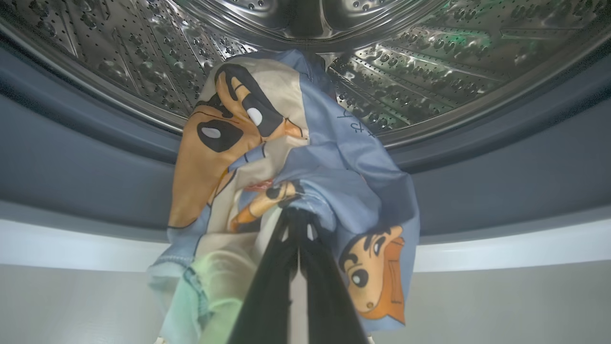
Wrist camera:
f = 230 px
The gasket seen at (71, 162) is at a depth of 0.129 metres.
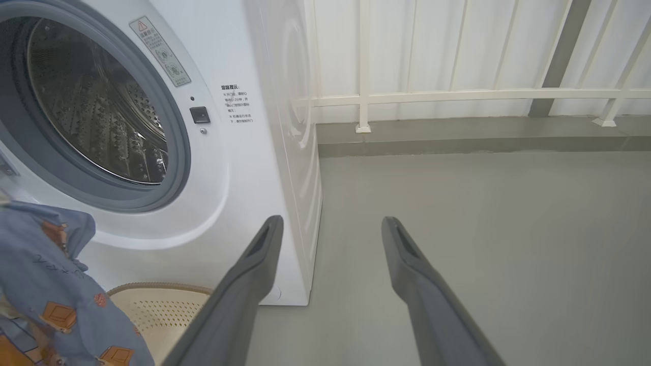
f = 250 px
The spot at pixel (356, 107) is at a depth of 1.271 metres.
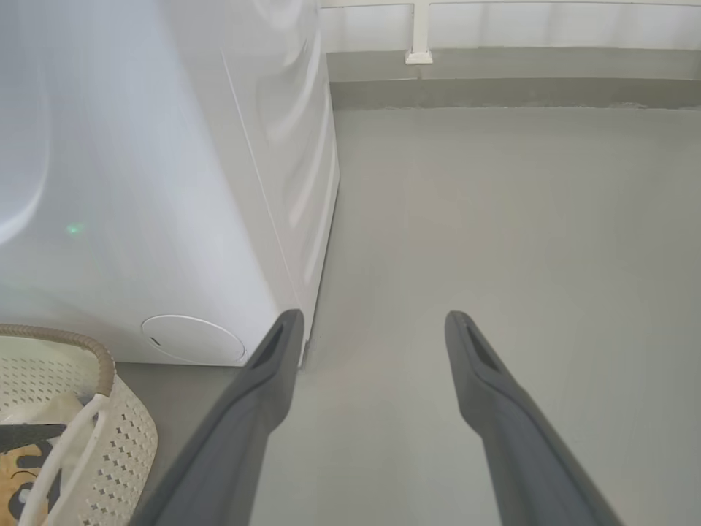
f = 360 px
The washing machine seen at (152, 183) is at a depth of 0.248 metres.
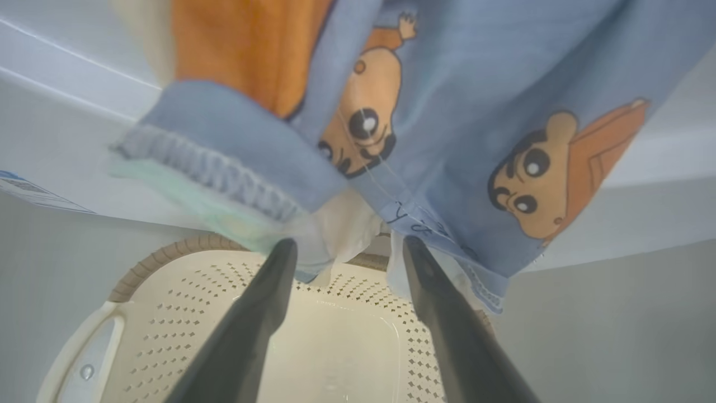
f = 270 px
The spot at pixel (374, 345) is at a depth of 0.319 metres.
